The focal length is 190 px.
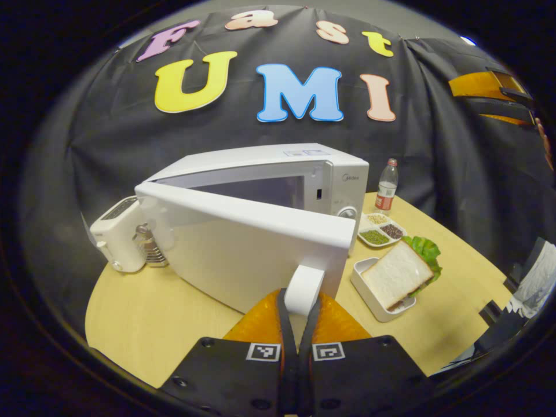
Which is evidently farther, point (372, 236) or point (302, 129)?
point (302, 129)

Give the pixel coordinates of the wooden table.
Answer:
(156, 324)

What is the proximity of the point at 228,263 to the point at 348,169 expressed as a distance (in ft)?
0.859

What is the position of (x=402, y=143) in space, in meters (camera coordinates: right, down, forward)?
(0.612, -0.380, 0.723)

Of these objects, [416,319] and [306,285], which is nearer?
[306,285]

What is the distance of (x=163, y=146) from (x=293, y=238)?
2.288ft

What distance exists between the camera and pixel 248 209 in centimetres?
15.7

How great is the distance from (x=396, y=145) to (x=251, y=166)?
0.795 metres

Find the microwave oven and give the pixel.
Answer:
(295, 179)

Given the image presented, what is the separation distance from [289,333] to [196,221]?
0.502 feet

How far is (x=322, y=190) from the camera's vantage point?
1.165 feet

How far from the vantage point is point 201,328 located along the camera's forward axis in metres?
0.270

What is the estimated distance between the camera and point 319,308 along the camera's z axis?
0.346 ft

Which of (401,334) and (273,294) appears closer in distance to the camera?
(273,294)

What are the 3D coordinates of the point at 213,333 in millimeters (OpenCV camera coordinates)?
(-132, 269, 263)

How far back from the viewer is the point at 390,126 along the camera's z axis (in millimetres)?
692

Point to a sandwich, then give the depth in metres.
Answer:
[399,273], 0.263 metres

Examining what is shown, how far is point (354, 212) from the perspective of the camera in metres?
0.356

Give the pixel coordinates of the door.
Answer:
(248, 242)

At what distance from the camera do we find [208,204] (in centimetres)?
17.1

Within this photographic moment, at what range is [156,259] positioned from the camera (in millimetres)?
422
